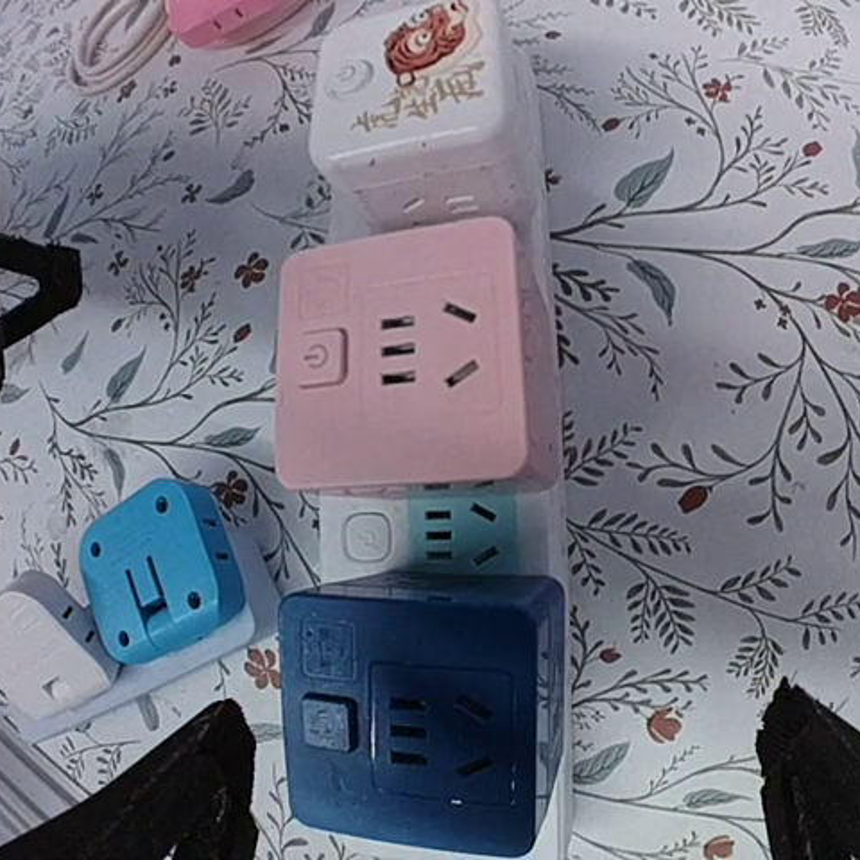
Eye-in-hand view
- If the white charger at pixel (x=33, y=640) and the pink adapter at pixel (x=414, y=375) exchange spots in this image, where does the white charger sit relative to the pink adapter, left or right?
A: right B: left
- A
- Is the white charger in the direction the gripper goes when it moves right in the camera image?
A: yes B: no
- B
